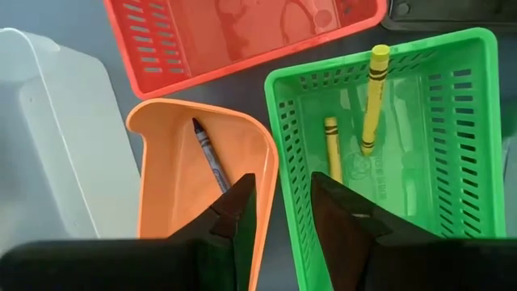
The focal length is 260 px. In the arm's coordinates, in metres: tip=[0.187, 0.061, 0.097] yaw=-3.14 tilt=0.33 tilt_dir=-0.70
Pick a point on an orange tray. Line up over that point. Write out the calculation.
Orange tray: at (161, 169)
Spot straight below the gripper: (298, 157)
Gap right in the image ≈ -0.110 m
Gap up in the image ≈ -0.018 m
Image right, in the arm's axes = (cos(yaw), sin(yaw)) = (cos(-3.14), sin(-3.14)) = (-1.000, -0.002)
Image up, in the arm's axes = (-sin(yaw), cos(yaw)) = (0.002, -1.000)
Move = gap right × image right + gap up × image up = -0.110 × (-1.000, -0.002) + (-0.018) × (0.002, -1.000) = (0.110, 0.018) m
Goal = tip + move = (0.187, 0.061) + (0.110, 0.018) = (0.297, 0.079) m
Length of the move = √(0.110² + 0.018²) = 0.111 m
Lined up before moving (within 0.02 m)? 0.111 ≥ 0.02, so no
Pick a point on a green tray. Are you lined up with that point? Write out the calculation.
Green tray: at (452, 105)
Spot straight below the gripper: (298, 157)
Gap right in the image ≈ 0.089 m
Gap up in the image ≈ 0.035 m
Image right, in the arm's axes = (cos(yaw), sin(yaw)) = (cos(-3.14), sin(-3.14)) = (-1.000, -0.002)
Image up, in the arm's axes = (-sin(yaw), cos(yaw)) = (0.002, -1.000)
Move = gap right × image right + gap up × image up = 0.089 × (-1.000, -0.002) + 0.035 × (0.002, -1.000) = (-0.089, -0.035) m
Goal = tip + move = (0.187, 0.061) + (-0.089, -0.035) = (0.098, 0.026) m
Length of the move = √((-0.089)² + (-0.035)²) = 0.096 m
Lined up (within 0.02 m)? 0.096 ≥ 0.02, so no
